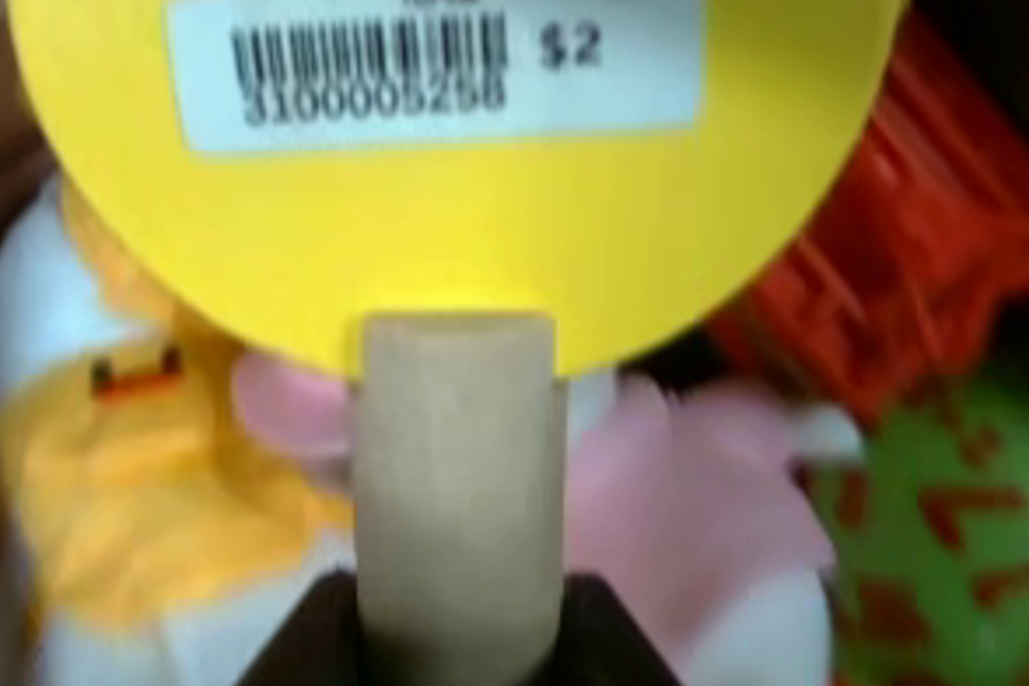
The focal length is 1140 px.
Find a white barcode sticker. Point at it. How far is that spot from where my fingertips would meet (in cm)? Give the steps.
Where the fingertips would meet: pixel (461, 626), depth ≈ 9.5 cm
White barcode sticker: pixel (519, 50), depth ≈ 7.7 cm
Ahead = object depth − fingertip depth = 7.7 − 9.5 = -1.8 cm
Right of the fingertips ≈ 0.4 cm
Down from the fingertips ≈ -4.5 cm
Straight-line distance = √(ahead² + right² + down²) = √((-1.8)² + 0.4² + (-4.5)²) = 4.9 cm
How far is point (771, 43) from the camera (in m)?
0.08
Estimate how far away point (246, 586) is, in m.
0.15
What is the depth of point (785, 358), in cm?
16.2
